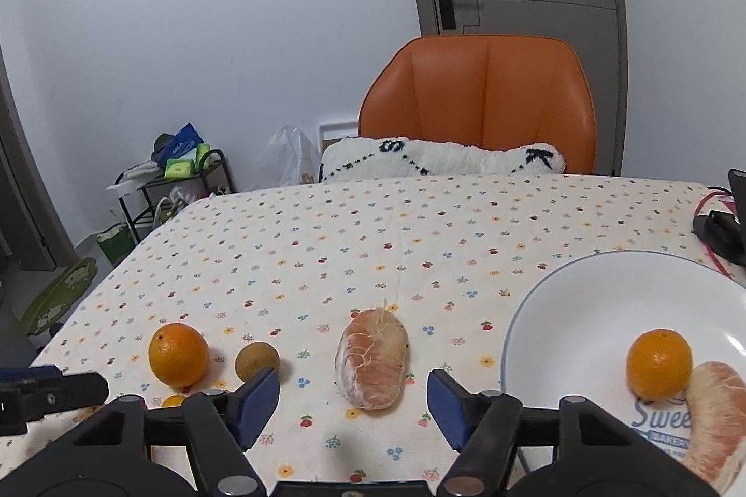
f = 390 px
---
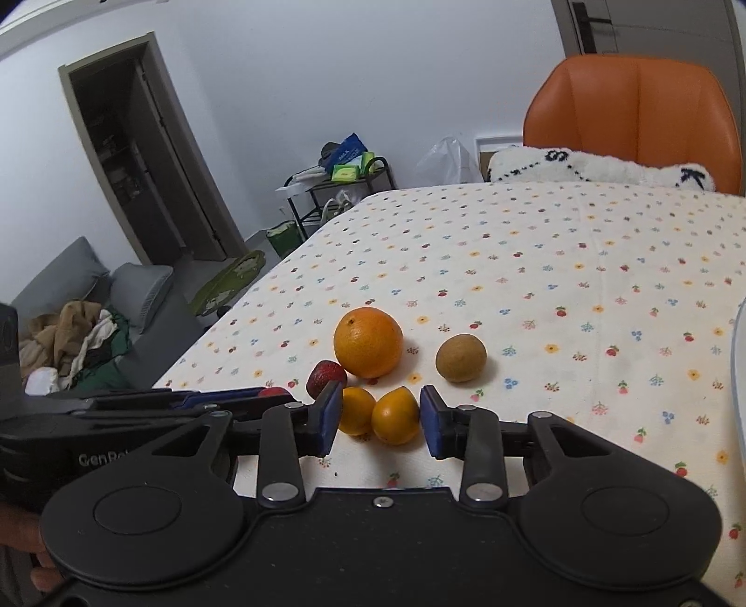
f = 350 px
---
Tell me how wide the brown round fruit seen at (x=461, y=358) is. Approx. 27 mm.
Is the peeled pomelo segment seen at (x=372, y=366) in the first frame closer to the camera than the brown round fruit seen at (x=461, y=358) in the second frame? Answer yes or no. No.
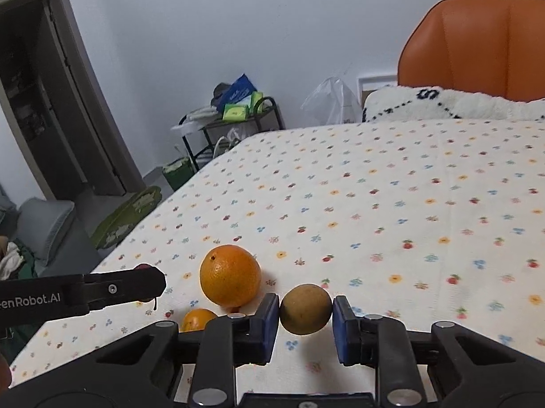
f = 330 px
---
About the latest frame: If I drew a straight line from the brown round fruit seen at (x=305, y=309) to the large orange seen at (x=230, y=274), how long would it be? Approx. 85 mm.
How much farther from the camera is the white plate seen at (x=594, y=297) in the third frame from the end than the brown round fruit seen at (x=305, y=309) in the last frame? 67 mm.
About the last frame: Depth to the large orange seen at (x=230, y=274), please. Approx. 201 mm.
